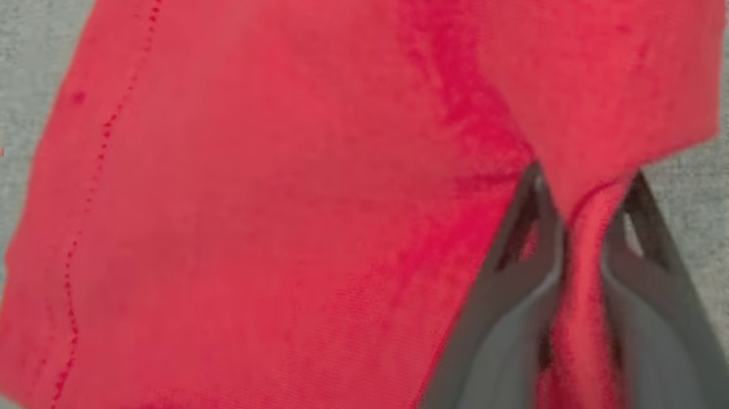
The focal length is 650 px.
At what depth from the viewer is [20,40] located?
0.742ft

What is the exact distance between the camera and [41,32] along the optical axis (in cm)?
22.4

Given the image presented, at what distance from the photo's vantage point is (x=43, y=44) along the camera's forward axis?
0.730ft

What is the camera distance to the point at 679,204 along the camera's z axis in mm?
143

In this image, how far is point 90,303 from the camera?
6.67 inches
